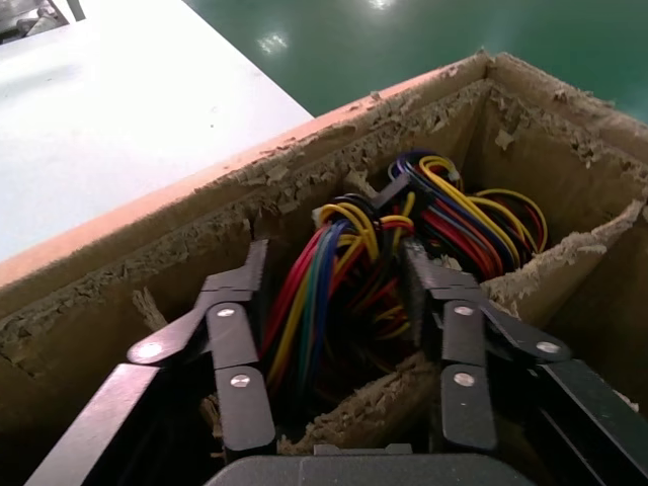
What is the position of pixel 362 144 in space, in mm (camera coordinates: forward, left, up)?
(195, -17, 43)

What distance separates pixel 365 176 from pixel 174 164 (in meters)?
0.424

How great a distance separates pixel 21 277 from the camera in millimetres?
140

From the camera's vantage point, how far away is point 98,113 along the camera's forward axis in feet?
2.013

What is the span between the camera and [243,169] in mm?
172

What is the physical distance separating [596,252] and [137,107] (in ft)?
2.018

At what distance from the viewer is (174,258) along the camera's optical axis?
0.167 meters

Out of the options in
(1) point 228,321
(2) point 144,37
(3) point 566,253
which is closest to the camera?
(1) point 228,321

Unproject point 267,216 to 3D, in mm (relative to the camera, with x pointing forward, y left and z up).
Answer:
(183, 23, 11)

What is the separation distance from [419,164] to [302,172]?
0.052 m

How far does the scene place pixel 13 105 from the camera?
620mm

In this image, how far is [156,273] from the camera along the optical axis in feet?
0.543

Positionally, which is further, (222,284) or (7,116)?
(7,116)

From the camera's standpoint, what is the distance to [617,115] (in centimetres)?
19.2

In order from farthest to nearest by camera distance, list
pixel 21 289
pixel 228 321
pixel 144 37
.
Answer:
pixel 144 37 → pixel 21 289 → pixel 228 321

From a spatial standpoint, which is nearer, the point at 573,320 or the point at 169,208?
the point at 169,208

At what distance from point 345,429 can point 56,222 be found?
0.498 meters

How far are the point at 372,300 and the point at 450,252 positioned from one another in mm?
38

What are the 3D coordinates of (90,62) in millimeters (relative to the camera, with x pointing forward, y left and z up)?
(684, 370, 287)

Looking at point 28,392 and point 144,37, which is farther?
point 144,37

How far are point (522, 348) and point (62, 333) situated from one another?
15.0 cm

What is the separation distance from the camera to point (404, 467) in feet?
0.222

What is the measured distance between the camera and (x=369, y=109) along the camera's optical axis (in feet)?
0.647
